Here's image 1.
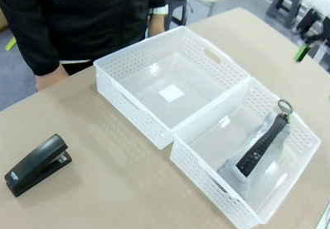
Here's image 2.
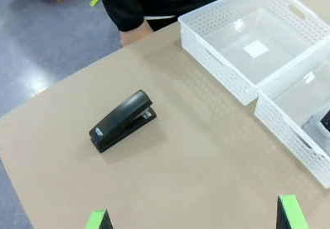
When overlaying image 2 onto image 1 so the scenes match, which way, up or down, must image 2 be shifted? down
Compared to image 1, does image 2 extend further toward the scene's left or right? left
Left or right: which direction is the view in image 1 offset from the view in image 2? right
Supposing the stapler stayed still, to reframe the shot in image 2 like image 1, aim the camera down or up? up
